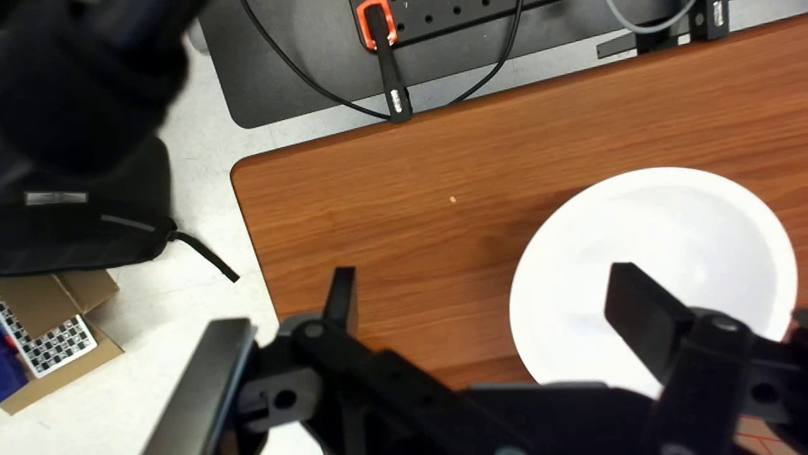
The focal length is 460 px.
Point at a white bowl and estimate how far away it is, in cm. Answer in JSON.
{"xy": [671, 220], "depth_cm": 40.0}
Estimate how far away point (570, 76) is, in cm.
38.7
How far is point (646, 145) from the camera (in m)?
0.393
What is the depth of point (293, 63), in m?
0.431
